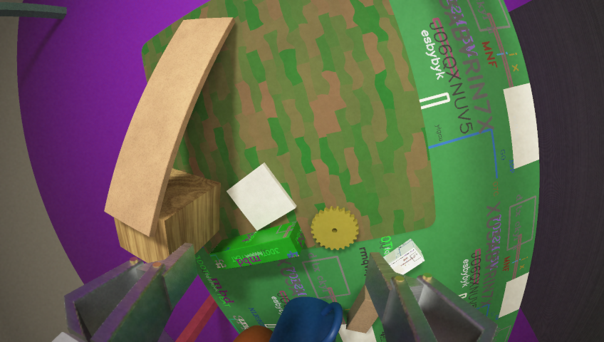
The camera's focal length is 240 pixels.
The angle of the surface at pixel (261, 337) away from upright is 13°.
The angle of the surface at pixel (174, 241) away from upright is 0°.
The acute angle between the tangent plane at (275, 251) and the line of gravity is 90°.
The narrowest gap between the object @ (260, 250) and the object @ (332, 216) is 1.2 cm.
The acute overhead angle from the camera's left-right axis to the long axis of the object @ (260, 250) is 23°.
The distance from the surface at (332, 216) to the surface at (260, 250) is 8.6 cm.
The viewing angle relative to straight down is 20°.
